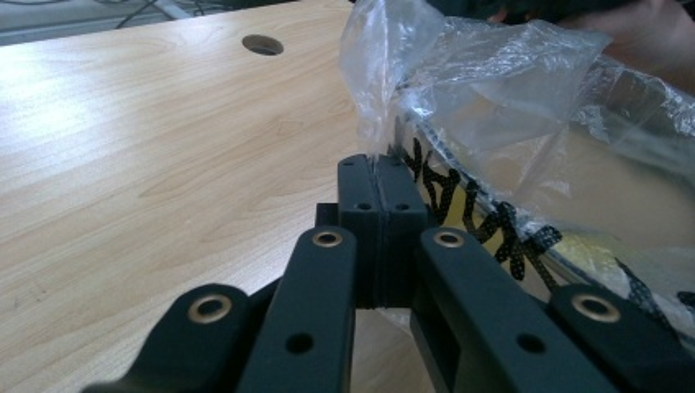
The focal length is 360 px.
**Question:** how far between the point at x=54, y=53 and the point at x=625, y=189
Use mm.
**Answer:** about 444 millimetres

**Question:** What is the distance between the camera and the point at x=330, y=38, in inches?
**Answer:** about 19.0 inches

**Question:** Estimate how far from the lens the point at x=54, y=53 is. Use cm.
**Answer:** about 31.5 centimetres

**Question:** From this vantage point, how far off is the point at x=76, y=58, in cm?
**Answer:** about 31.8 centimetres

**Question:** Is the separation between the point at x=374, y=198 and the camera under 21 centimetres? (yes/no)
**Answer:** yes

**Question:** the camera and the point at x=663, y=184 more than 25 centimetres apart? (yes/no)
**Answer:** no

